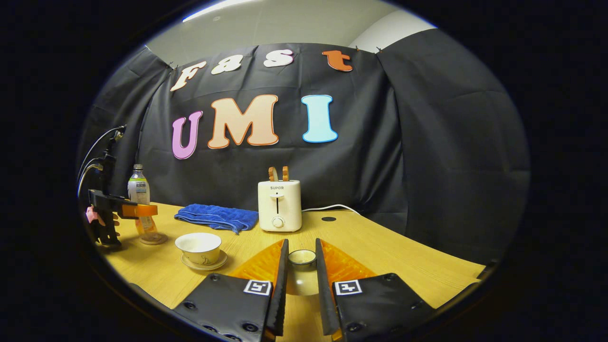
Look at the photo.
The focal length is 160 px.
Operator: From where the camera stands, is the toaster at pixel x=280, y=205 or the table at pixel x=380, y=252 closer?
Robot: The table, by the look of it.
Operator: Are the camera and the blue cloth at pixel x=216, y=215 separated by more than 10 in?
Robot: Yes.
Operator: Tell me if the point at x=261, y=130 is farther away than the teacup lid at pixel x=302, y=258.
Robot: Yes.
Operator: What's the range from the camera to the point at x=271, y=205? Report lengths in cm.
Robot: It's about 42.8 cm away.
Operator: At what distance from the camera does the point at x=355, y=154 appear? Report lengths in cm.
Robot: Estimated at 69.6 cm.
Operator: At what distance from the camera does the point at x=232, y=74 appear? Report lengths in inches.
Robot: That's 27.9 in.
